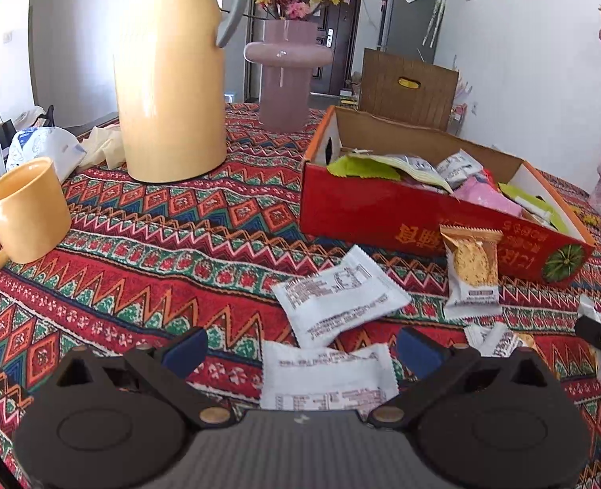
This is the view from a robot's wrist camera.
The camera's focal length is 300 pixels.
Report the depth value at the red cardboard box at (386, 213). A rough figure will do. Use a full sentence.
The red cardboard box at (386, 213) appears at a camera distance of 24 centimetres.
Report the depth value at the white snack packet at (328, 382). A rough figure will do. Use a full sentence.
The white snack packet at (328, 382) appears at a camera distance of 15 centimetres.
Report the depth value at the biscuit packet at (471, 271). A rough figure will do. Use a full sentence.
The biscuit packet at (471, 271) appears at a camera distance of 21 centimetres.
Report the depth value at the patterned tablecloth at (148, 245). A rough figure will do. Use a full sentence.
The patterned tablecloth at (148, 245) appears at a camera distance of 24 centimetres.
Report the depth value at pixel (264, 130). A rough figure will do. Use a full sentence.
Pixel (264, 130) appears at a camera distance of 49 centimetres.
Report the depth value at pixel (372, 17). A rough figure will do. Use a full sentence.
Pixel (372, 17) appears at a camera distance of 324 centimetres.
